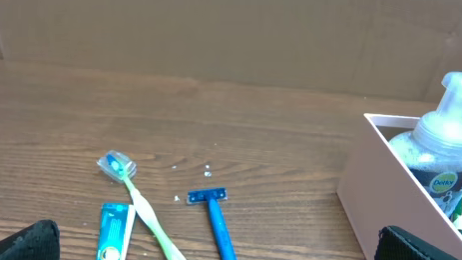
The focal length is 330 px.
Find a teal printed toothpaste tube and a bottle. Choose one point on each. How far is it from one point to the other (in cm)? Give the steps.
Teal printed toothpaste tube: pixel (118, 212), depth ≈ 30.3 cm
Bottle: pixel (435, 151), depth ≈ 26.5 cm
Difference in the image plane ≈ 28.0 cm
Depth difference = 30.3 − 26.5 = 3.8 cm
Straight-line distance = √(difference in the image plane² + depth difference²) = √(28.0² + 3.8²) = 28.3 cm
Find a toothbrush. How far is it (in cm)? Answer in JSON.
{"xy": [116, 164], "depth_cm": 34.9}
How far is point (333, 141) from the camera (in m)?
0.464
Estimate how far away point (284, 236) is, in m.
0.307
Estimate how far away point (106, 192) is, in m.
0.338
